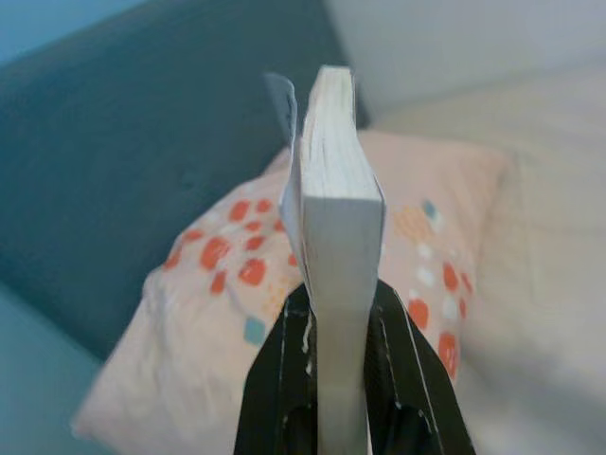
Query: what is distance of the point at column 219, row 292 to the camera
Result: 436 mm.
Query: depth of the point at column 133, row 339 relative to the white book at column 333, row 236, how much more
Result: 358 mm.
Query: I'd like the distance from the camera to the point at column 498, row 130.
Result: 810 mm.
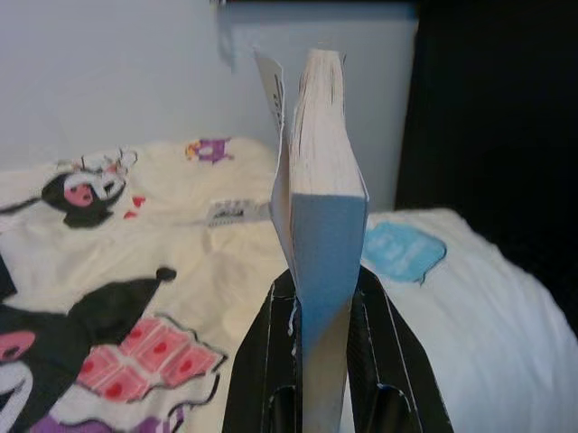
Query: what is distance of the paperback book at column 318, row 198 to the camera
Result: 75 mm.
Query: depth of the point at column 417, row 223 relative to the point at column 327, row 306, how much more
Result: 305 mm.
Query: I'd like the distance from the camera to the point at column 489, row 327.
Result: 262 mm.
